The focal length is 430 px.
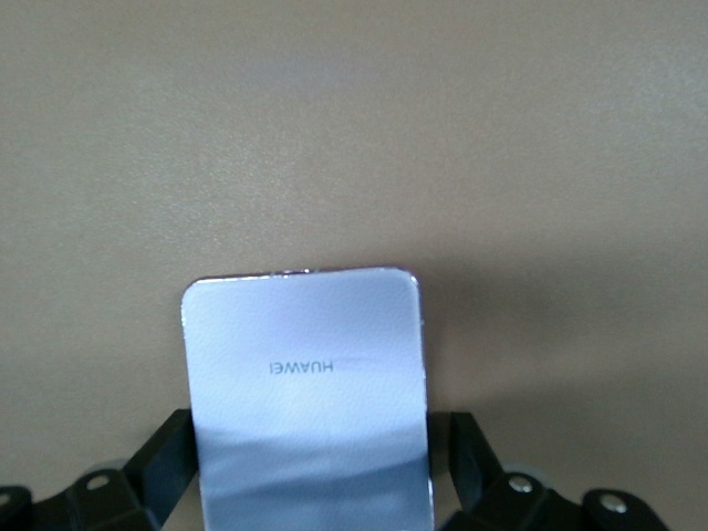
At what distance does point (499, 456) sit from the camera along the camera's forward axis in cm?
15.2

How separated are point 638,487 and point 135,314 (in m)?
0.19

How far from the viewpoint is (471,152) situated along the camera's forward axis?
0.15m

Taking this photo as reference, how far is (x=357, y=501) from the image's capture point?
13.6 centimetres

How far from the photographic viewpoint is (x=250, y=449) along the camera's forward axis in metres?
0.14

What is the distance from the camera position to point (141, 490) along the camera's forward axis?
0.11 m

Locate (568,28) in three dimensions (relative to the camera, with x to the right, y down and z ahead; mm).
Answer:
(72, -82, 145)

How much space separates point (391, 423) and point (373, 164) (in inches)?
3.39

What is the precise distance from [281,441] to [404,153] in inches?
4.10

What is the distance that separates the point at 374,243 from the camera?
0.15m

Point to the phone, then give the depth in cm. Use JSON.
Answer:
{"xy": [308, 399], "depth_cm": 13.5}

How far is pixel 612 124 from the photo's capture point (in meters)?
0.15

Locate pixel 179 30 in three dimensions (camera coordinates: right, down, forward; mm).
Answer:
(-62, -83, 149)

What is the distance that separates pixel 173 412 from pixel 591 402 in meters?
0.15

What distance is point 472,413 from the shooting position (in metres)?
0.15
